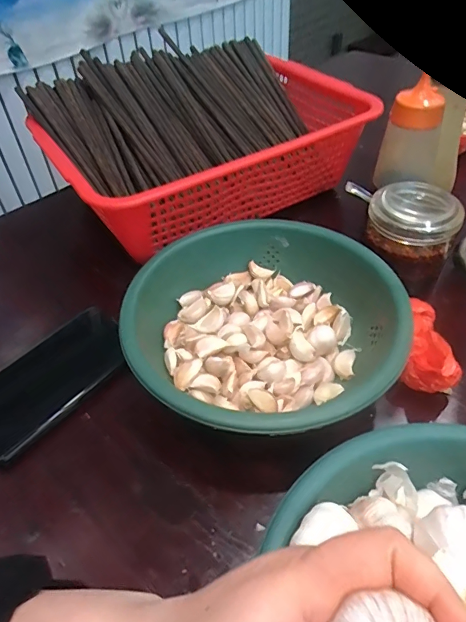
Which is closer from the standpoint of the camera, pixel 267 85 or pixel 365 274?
pixel 365 274

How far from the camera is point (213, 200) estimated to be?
1.551ft

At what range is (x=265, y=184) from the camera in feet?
1.650

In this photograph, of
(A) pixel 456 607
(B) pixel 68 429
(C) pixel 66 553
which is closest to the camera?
(A) pixel 456 607

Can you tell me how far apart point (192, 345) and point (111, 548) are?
0.164 metres

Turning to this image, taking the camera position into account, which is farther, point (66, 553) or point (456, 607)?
point (66, 553)

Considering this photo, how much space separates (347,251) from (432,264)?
0.307 ft

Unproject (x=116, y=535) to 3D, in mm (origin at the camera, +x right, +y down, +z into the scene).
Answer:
(-86, 166, 329)

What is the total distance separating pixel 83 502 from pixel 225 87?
0.540m

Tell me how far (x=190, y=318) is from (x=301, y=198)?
0.825ft

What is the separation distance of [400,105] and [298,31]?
152.5 centimetres

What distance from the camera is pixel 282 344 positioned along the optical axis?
386 mm

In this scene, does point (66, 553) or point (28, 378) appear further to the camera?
point (28, 378)

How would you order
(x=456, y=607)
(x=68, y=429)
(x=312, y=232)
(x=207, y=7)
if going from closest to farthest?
(x=456, y=607) < (x=68, y=429) < (x=312, y=232) < (x=207, y=7)

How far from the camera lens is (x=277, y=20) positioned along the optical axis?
1579mm

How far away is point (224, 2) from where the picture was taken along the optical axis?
4.533 feet

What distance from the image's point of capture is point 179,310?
1.391 ft

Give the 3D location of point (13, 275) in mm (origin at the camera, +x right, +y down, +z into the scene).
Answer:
(-420, -68, 852)

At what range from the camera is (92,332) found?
448 mm

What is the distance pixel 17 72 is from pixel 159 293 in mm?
1024

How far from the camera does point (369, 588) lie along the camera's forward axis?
0.148 metres

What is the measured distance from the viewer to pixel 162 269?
41.4cm

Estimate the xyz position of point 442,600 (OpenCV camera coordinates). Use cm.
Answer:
(6.7, 9.2, 14.2)
